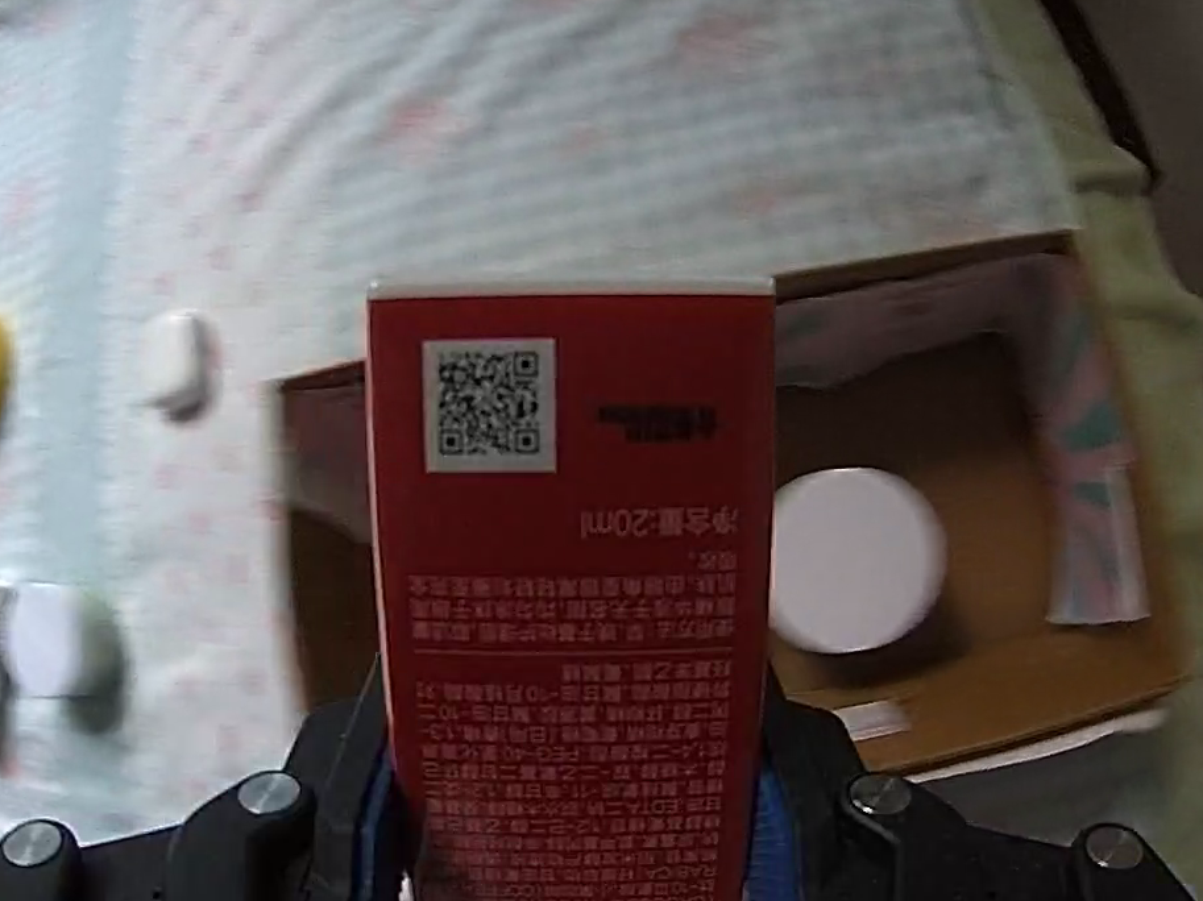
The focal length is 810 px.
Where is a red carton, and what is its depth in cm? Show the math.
Pixel: (568, 459)
Edge pixels: (386, 668), (764, 668)
Size in the image = 764 - 386 = 378 px
Real size: about 3.9 cm
Distance = focal length * real size / size in the image = 810 * 3.9 / 378 = 8.4 cm
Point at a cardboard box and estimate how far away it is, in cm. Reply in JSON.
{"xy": [986, 679], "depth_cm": 26.5}
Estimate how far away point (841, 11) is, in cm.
37.6
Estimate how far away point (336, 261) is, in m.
0.423
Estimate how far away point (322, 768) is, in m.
0.082
